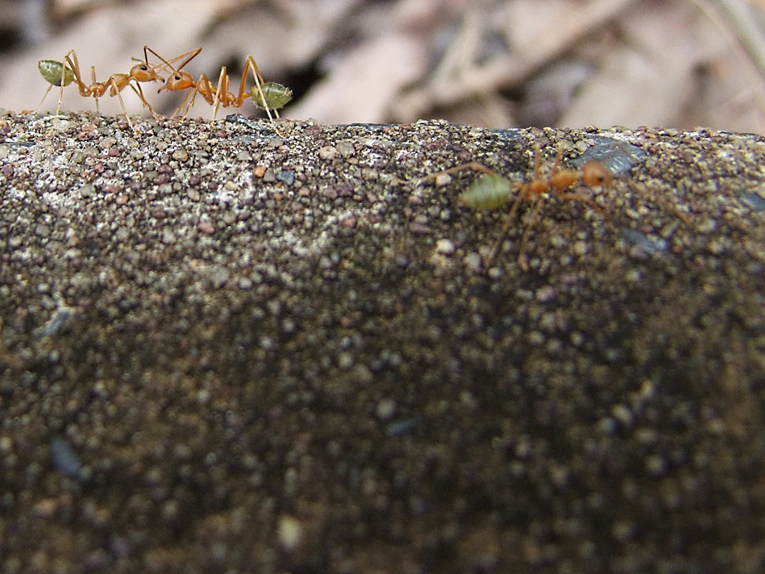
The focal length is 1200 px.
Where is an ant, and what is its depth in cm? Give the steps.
Pixel: (524, 190)
Endpoints: (407, 182), (611, 180)
Apparent span = √((611 − 407)² + (182 − 180)²) = 204 px
True span ≈ 1.0 cm
Depth = focal length × true span / apparent span = 1200 × 1.0 / 204 = 5.9 cm
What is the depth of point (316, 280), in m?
0.059
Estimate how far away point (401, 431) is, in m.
0.054
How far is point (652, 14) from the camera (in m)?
0.117
